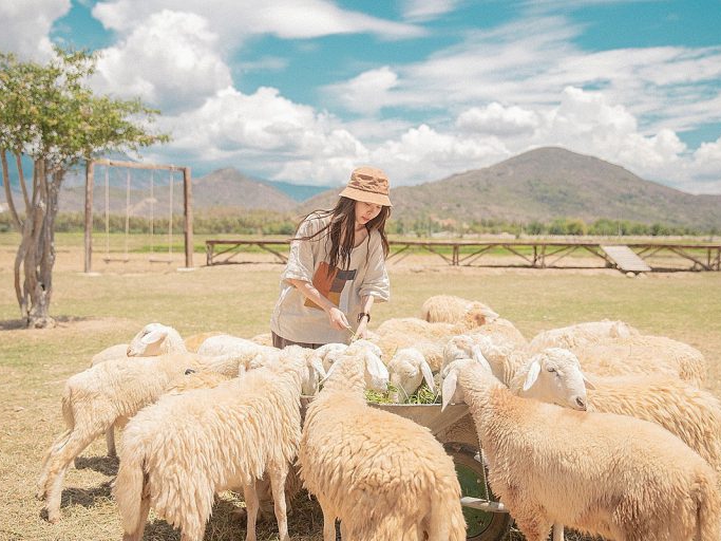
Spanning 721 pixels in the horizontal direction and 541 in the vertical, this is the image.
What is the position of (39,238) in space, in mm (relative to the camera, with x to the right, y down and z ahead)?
(-7564, -758, 13294)

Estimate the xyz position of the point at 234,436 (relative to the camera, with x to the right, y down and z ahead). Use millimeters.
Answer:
(-859, 1138, 3852)

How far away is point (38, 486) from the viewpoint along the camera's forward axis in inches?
189

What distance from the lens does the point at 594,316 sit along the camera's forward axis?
15.8 meters

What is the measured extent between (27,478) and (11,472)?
249 mm

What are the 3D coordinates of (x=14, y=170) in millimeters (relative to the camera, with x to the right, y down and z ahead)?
(-8882, -2558, 14472)

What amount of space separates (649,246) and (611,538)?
34.0 meters

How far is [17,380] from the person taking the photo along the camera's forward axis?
8611 mm

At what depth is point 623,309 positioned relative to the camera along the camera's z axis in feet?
58.7

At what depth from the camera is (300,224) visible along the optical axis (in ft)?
16.2

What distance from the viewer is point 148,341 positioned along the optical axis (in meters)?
5.83

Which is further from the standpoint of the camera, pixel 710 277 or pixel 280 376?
pixel 710 277

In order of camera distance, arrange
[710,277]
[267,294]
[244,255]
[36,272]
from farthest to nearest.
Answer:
1. [244,255]
2. [710,277]
3. [267,294]
4. [36,272]

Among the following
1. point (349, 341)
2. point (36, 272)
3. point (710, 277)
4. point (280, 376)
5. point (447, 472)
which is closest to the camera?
point (447, 472)

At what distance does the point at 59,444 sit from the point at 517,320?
12.0 meters

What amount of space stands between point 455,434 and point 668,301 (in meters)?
18.4

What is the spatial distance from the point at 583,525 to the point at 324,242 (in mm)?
2883

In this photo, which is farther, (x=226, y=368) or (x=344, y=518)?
(x=226, y=368)

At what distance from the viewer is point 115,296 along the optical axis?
19258mm

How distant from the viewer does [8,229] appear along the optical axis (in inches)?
2779

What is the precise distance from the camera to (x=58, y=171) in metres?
13.3

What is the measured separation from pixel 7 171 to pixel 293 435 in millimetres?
12496

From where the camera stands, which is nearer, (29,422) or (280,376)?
(280,376)
